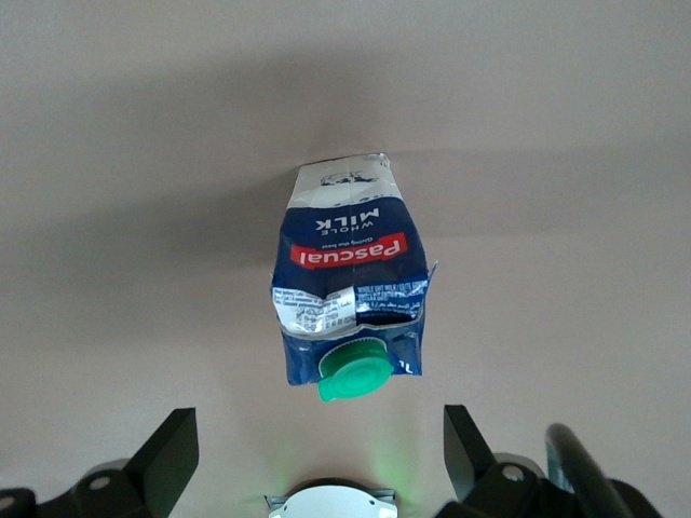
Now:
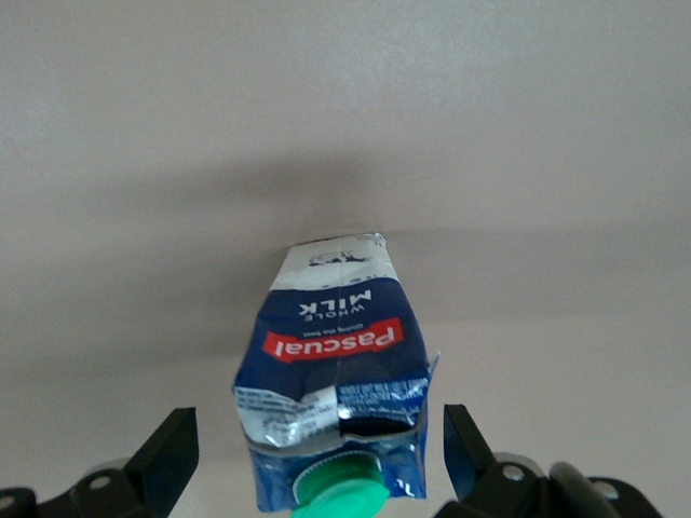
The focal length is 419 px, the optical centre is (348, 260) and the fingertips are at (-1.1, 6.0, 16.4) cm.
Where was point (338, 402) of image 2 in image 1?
[355, 299]
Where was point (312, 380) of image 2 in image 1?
[333, 282]
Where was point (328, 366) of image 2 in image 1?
[345, 271]
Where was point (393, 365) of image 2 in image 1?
[399, 270]
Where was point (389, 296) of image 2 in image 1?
[394, 213]
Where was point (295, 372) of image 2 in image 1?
[318, 277]
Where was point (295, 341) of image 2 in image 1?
[315, 252]
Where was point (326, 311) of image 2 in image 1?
[340, 226]
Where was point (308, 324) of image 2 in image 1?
[324, 237]
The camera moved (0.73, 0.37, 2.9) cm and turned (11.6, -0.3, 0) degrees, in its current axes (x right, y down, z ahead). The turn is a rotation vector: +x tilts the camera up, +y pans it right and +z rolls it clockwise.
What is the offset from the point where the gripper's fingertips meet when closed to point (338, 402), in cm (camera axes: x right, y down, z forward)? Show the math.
In image 1: (355, 299)
Lens distortion: small
Without the rotation = (355, 299) rotated by (-11.6, 0.3, 0) degrees = (358, 387)
Disparity in x = 358 - 338 = 20 px
Pixels from centre = 358 - 348 = 10 px
Depth = (focal length * move right - pixels from centre * move ahead) / disparity = (419 * 0.73 - 10 * 2.9) / 20 = (305.87 - 29) / 20 = 276.87 / 20 = 13.8 cm
Right of the camera = (x - centre x) * depth / focal length = (338 - 348) * 13.8 / 419 = -0.3 cm
Down from the camera = (y - centre y) * depth / focal length = (402 - 260) * 13.8 / 419 = 4.7 cm
From the fingertips = (right, down, depth) - fingertips = (-0.3, 4.7, 13.8) - (-1.1, 6.0, 16.4) = (0.8, -1.3, -2.6) cm
If I closed now, would that point be between the fingertips? maybe
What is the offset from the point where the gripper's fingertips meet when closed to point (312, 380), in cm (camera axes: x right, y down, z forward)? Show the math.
In image 1: (333, 282)
Lens distortion: small
Without the rotation = (333, 282) rotated by (-11.6, 0.3, 0) degrees = (335, 369)
Disparity in x = 335 - 312 = 23 px
Pixels from centre = 335 - 348 = -13 px
Depth = (focal length * move right - pixels from centre * move ahead) / disparity = (419 * 0.73 - (-13) * 2.9) / 23 = (305.87 - (-37.7)) / 23 = 343.57 / 23 = 14.9 cm
Right of the camera = (x - centre x) * depth / focal length = (312 - 348) * 14.9 / 419 = -1.3 cm
Down from the camera = (y - centre y) * depth / focal length = (380 - 260) * 14.9 / 419 = 4.3 cm
From the fingertips = (right, down, depth) - fingertips = (-1.3, 4.3, 14.9) - (-1.1, 6.0, 16.4) = (-0.2, -1.7, -1.5) cm
If I closed now, would that point be between the fingertips? no
